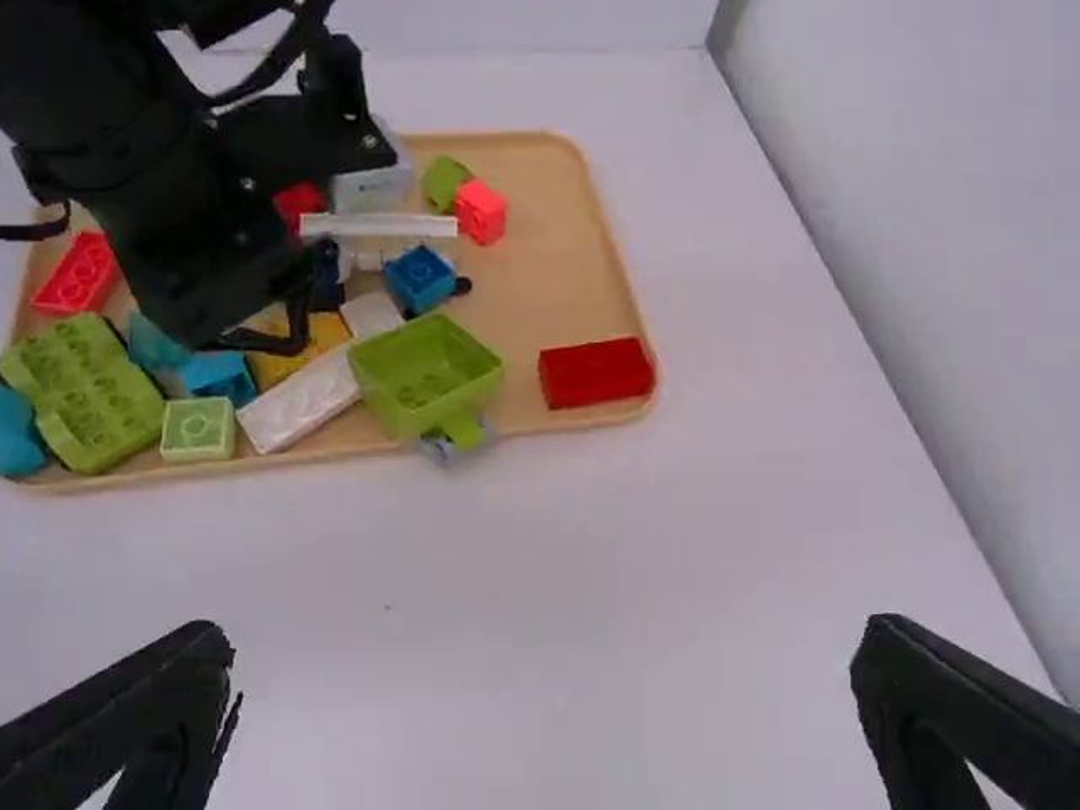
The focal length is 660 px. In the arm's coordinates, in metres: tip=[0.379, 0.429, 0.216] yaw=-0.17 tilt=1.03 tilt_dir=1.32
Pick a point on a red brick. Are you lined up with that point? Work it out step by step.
Red brick: at (596, 373)
Where the gripper would land if it went straight down: (481, 783)
Error right in the picture: about 0.058 m
Error up in the picture: about 0.215 m
Picture right, in the arm's axes = (cos(yaw), sin(yaw)) = (cos(-0.17), sin(-0.17)) = (0.986, -0.169)
Picture up, in the arm's axes = (-sin(yaw), cos(yaw)) = (0.169, 0.986)
Move = error right * picture right + error up * picture up = 0.058 * (0.986, -0.169) + 0.215 * (0.169, 0.986) = (0.094, 0.202) m
Goal = tip + move = (0.379, 0.429) + (0.094, 0.202) = (0.473, 0.631) m
Length of the move = sqrt(0.094^2 + 0.202^2) = 0.223 m
Lined up (within 0.02 m)? 0.223 >= 0.02, so no
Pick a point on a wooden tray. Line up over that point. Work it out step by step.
Wooden tray: at (593, 235)
Where the gripper would land if it went straight down: (481, 783)
Error right in the picture: about 0.066 m
Error up in the picture: about 0.353 m
Picture right, in the arm's axes = (cos(yaw), sin(yaw)) = (cos(-0.17), sin(-0.17)) = (0.986, -0.169)
Picture up, in the arm's axes = (-sin(yaw), cos(yaw)) = (0.169, 0.986)
Move = error right * picture right + error up * picture up = 0.066 * (0.986, -0.169) + 0.353 * (0.169, 0.986) = (0.125, 0.337) m
Goal = tip + move = (0.379, 0.429) + (0.125, 0.337) = (0.504, 0.766) m
Length of the move = sqrt(0.125^2 + 0.337^2) = 0.359 m
Lined up already (within 0.02 m)? 0.359 >= 0.02, so no
